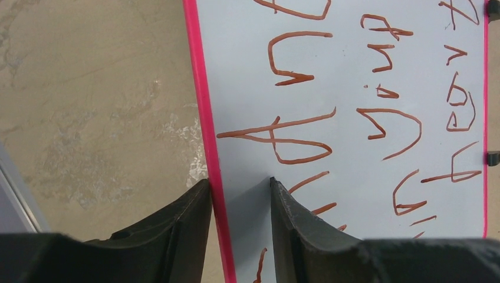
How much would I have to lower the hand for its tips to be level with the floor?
6.3 in
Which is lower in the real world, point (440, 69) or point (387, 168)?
point (440, 69)
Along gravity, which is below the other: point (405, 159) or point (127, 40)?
point (127, 40)
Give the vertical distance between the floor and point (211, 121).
6.7 in
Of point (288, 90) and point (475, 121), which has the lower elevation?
point (475, 121)
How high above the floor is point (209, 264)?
0.0 in
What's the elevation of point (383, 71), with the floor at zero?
4.3 in
